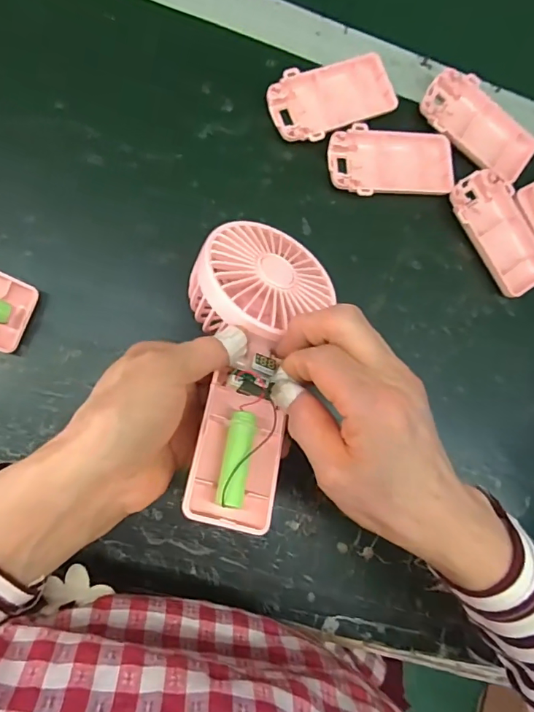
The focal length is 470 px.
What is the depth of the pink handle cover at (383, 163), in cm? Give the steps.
Edges: (327, 159), (452, 159)
Physical span ≈ 9.3 cm
Span in pixels = 452 - 327 = 125 px
Depth = focal length × physical span / span in pixels = 470 × 9.3 / 125 = 35.0 cm
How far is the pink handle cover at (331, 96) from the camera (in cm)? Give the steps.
Edges: (271, 118), (386, 72)
Physical span ≈ 9.3 cm
Span in pixels = √((386 - 271)² + (118 - 72)²) = 124 px
Depth = focal length × physical span / span in pixels = 470 × 9.3 / 124 = 35.2 cm
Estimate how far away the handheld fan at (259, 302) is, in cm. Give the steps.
Edges: (281, 230), (194, 521)
Physical span ≈ 17.2 cm
Span in pixels = √((281 - 194)² + (521 - 230)²) = 304 px
Depth = focal length × physical span / span in pixels = 470 × 17.2 / 304 = 26.6 cm
